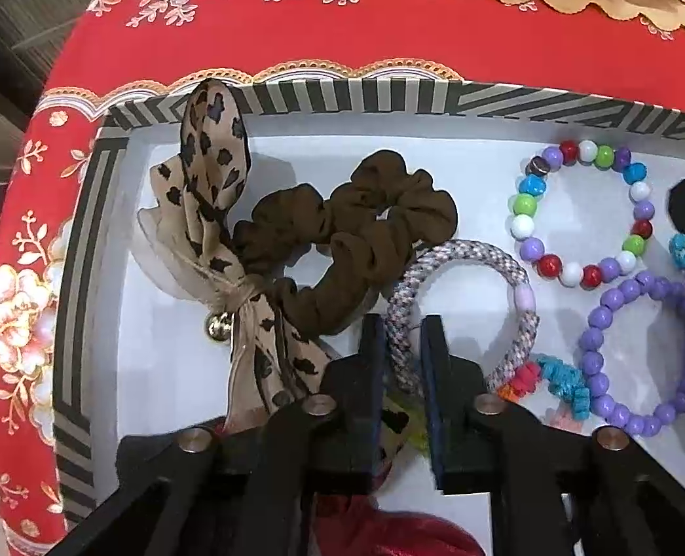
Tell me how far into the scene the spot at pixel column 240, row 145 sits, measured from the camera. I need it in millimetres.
It's roughly 125 mm from the lens.
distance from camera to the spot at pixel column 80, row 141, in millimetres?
That's 188 mm.
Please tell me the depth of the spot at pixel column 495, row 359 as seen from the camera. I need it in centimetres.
Looks like 13.9 cm.
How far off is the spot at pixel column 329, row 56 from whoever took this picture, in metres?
Somewhere near 0.179 m.
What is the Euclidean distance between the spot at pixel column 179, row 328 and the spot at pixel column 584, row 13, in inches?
The distance is about 10.7 in.
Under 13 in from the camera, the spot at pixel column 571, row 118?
yes
